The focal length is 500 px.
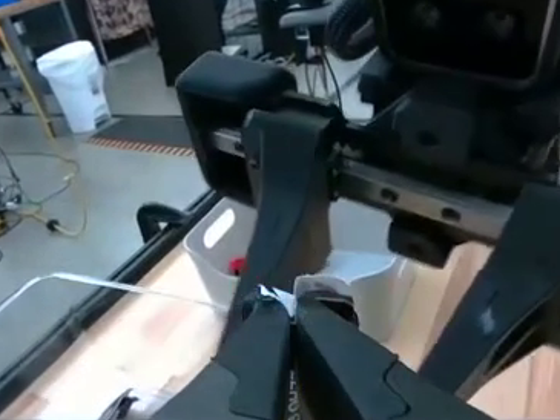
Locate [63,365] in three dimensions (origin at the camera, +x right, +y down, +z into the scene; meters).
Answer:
(-0.207, 0.149, 0.453)

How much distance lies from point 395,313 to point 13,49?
12.583ft

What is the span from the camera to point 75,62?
3.550 metres

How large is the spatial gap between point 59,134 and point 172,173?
1.604 m

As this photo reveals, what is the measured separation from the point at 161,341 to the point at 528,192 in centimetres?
39.9

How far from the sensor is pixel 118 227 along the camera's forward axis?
2.435 meters

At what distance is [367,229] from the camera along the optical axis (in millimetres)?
504

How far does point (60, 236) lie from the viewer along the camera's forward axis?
244.8cm

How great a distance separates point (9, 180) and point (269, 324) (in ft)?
11.747

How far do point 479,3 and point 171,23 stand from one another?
4.341 metres

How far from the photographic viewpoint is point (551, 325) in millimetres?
142

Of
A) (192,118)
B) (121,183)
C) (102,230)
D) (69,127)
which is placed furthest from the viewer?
(69,127)

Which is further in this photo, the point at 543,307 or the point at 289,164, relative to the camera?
the point at 289,164

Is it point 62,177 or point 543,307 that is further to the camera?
point 62,177

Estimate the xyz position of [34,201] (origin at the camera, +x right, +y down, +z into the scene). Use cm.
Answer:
(-147.7, -5.0, 288.6)

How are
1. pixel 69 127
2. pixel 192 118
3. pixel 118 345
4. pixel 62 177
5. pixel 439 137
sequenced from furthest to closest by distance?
pixel 69 127 → pixel 62 177 → pixel 118 345 → pixel 192 118 → pixel 439 137

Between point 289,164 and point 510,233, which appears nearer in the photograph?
point 510,233

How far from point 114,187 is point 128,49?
319.2cm

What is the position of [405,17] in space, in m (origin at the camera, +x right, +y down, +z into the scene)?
(0.035, -0.053, 0.143)

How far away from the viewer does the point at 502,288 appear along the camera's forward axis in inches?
4.89

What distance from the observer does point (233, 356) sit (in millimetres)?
74

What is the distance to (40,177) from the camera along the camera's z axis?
3.205 m

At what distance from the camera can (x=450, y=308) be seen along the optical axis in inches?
17.23
